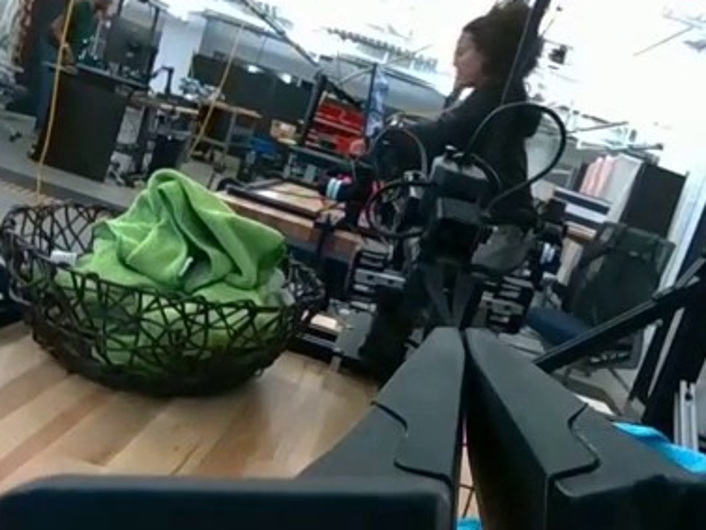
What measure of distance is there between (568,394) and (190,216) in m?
0.552

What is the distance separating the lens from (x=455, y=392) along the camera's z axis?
0.256ft

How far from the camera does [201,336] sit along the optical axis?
53.9 centimetres

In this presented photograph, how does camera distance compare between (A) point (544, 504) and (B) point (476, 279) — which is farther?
(B) point (476, 279)

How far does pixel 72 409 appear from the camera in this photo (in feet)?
1.691

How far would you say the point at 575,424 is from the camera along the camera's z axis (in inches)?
2.67

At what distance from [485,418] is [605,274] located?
355.2 centimetres

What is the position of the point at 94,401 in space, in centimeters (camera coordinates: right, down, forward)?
(-21.6, 11.5, 53.5)

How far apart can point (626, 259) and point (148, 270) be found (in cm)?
325.8

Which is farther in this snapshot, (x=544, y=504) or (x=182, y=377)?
(x=182, y=377)

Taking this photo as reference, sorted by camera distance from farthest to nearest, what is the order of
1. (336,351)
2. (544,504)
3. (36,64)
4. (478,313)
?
(36,64) → (336,351) → (478,313) → (544,504)

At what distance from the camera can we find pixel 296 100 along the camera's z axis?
18.390ft

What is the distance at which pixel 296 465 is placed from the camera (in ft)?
1.711

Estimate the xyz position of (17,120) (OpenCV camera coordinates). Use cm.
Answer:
(-294.6, -127.9, 562.0)

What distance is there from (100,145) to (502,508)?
596.2 cm

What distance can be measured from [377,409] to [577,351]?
0.731 m

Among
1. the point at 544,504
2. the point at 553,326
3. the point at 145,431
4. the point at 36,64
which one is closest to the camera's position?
the point at 544,504

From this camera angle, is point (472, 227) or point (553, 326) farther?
point (553, 326)

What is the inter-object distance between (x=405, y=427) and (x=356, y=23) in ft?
18.937

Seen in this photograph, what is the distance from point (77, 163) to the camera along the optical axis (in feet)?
18.132

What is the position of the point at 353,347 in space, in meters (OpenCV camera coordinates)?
(0.002, 0.105, 0.779)

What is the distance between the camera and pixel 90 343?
0.543 meters

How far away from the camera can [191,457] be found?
495mm
